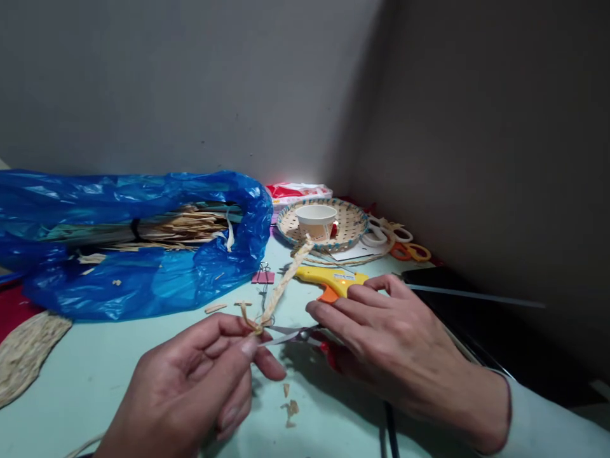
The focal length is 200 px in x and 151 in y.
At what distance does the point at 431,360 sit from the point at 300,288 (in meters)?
0.175

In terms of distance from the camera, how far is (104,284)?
24.3cm

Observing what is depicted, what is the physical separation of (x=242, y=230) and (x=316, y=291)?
0.161 meters

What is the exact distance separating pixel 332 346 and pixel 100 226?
1.421 ft

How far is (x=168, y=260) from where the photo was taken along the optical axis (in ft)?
1.047

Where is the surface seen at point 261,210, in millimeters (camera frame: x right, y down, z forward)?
(-66, -36, 292)

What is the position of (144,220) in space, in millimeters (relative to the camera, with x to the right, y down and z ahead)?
(-295, -22, 330)

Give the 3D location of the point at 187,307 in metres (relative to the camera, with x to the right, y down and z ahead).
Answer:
(-0.148, 0.131, 0.232)

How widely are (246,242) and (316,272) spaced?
0.118 meters

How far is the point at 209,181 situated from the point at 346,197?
1.262 feet

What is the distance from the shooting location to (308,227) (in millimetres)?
355

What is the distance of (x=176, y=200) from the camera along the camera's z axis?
32.0 centimetres

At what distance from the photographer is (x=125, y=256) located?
300 millimetres

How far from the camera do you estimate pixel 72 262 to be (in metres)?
0.282

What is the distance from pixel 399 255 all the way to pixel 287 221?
0.745 feet

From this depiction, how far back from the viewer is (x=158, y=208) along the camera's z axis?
1.007 feet

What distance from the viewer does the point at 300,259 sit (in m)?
0.194

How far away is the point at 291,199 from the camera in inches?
18.53
